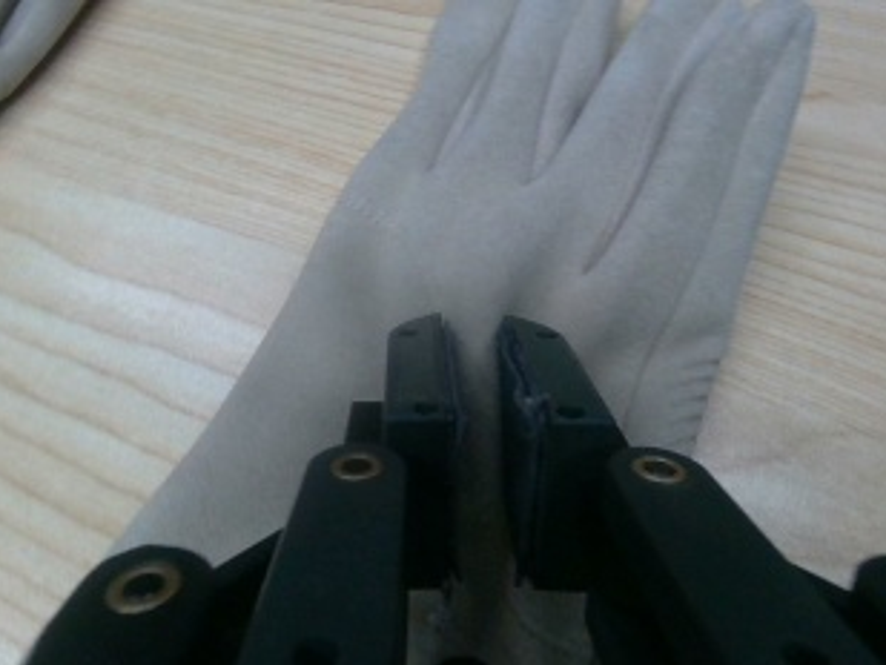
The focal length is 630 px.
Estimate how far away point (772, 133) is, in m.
0.119
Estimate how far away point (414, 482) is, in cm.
7.1
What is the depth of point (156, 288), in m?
0.129
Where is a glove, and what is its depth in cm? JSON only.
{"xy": [554, 196], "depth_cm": 10.9}
